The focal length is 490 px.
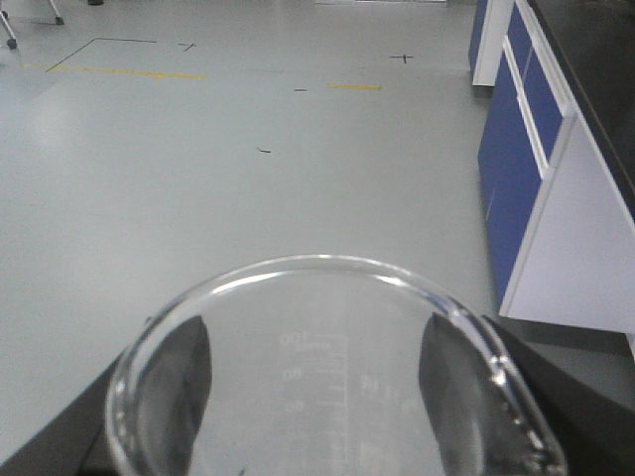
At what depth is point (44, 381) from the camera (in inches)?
49.98

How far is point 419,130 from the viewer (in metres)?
2.244

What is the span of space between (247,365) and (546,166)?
1035mm

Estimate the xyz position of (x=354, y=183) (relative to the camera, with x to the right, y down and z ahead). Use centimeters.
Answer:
(15.2, -14.3, 192.0)

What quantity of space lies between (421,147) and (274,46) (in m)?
1.433

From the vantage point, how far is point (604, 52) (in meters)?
0.907

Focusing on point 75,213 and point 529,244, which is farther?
point 75,213

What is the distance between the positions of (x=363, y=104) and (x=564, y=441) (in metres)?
2.468

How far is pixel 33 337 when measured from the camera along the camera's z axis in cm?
137.4

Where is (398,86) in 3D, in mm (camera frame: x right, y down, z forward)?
(437, -710, 2604)

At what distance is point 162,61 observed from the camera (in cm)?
291.5

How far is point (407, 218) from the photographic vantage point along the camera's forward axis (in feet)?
5.734

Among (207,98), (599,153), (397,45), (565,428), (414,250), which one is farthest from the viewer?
(397,45)

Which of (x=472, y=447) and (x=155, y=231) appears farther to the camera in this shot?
(x=155, y=231)

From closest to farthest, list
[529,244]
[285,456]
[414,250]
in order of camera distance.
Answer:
[285,456], [529,244], [414,250]

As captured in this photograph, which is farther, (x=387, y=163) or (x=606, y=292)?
(x=387, y=163)

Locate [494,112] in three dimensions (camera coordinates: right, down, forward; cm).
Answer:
(59.8, -36.2, 165.0)

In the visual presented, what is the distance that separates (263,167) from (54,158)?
2.942 ft

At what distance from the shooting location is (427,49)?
3.030 m

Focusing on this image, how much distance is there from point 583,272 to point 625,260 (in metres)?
0.087

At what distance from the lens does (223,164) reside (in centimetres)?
204.8

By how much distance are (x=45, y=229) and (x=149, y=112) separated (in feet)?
2.919

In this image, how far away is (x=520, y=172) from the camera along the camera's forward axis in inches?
47.59
